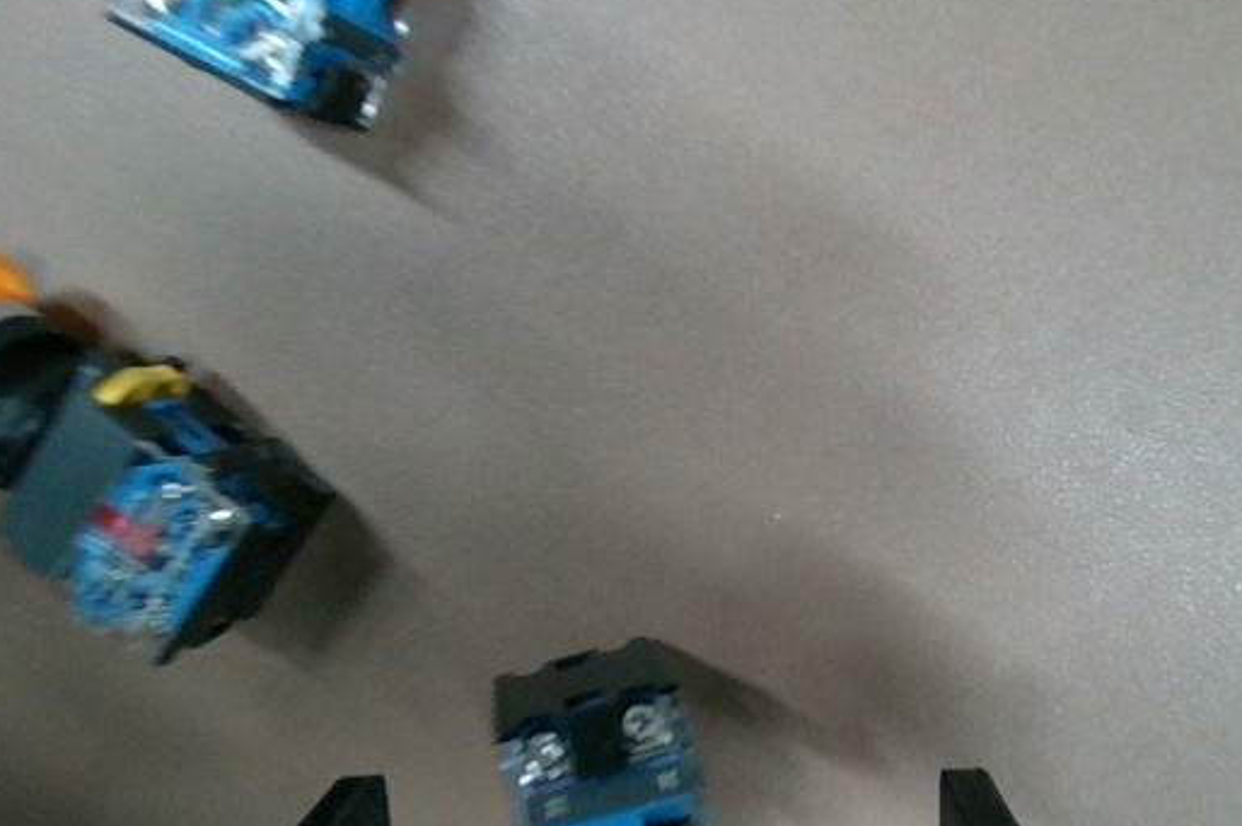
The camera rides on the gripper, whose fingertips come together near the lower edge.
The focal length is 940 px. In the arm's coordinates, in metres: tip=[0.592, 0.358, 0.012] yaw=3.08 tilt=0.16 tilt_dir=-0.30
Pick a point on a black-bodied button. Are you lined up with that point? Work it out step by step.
Black-bodied button: pixel (605, 798)
Going straight down, the gripper lands at: (666, 790)
Offset right in the picture ≈ -0.005 m
Offset up in the picture ≈ 0.008 m
Picture right, in the arm's axes = (cos(yaw), sin(yaw)) = (cos(3.08), sin(3.08)) = (-0.998, 0.062)
Picture up, in the arm's axes = (-sin(yaw), cos(yaw)) = (-0.062, -0.998)
Move = offset right × picture right + offset up × picture up = -0.005 × (-0.998, 0.062) + 0.008 × (-0.062, -0.998) = (0.004, -0.008) m
Target = tip + move = (0.592, 0.358) + (0.004, -0.008) = (0.596, 0.350) m
Distance to move = √(0.004² + (-0.008)²) = 0.009 m
Lined up (within 0.02 m)? 0.009 < 0.02, so yes
